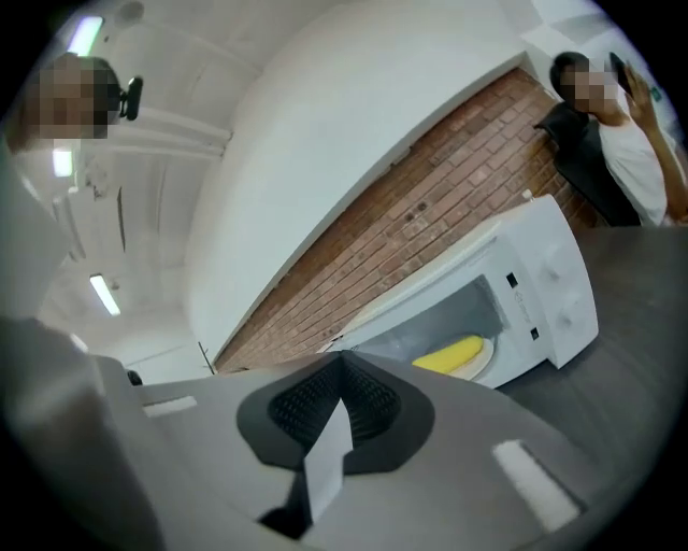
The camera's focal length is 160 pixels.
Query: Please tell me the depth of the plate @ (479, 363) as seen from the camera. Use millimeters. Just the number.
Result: 234
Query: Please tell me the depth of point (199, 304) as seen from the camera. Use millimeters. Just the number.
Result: 1890
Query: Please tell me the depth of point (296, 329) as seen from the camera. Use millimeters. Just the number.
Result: 1097
